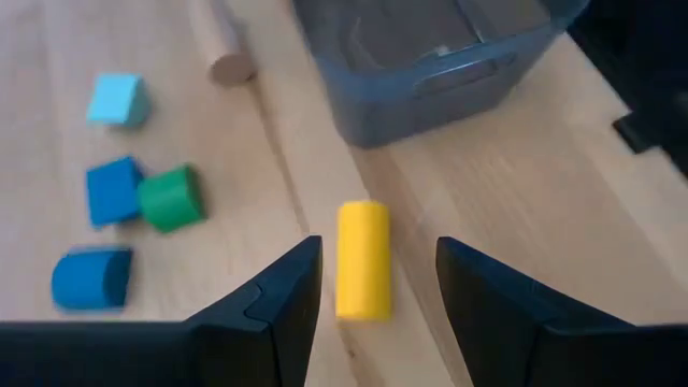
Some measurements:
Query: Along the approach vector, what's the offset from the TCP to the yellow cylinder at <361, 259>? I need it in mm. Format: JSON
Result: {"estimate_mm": 63}
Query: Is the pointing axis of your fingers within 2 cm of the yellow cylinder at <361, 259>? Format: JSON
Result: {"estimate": false}
